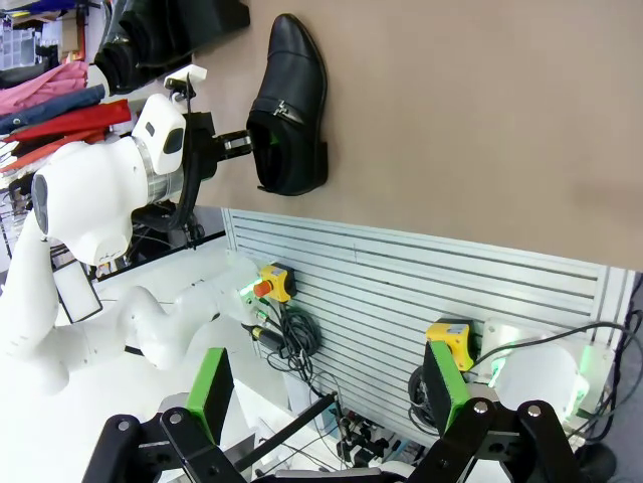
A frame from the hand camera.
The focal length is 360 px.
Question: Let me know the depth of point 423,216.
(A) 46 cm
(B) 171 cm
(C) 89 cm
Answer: (A)

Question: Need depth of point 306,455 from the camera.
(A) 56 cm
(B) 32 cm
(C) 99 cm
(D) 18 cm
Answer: (C)

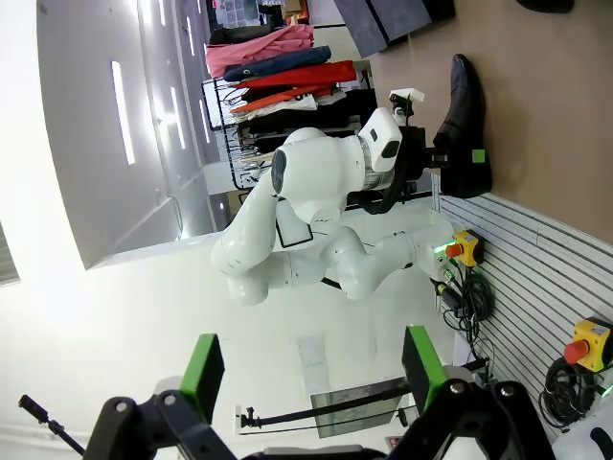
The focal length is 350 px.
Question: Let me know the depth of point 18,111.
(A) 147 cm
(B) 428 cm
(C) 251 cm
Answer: (A)

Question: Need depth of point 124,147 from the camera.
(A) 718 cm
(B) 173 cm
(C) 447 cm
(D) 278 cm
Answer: (D)

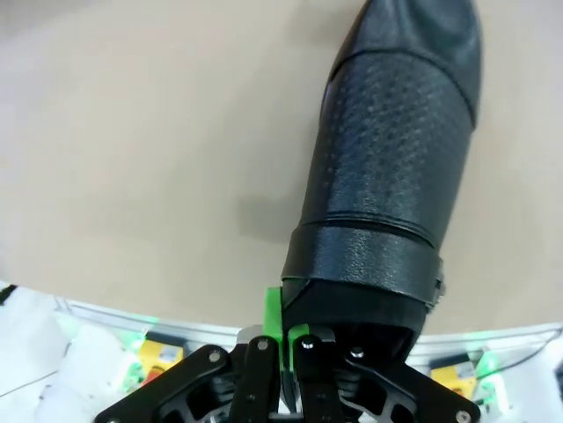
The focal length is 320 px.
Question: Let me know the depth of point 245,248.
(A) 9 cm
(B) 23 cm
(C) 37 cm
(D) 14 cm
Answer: (B)

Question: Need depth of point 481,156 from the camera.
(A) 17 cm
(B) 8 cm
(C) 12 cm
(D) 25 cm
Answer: (A)

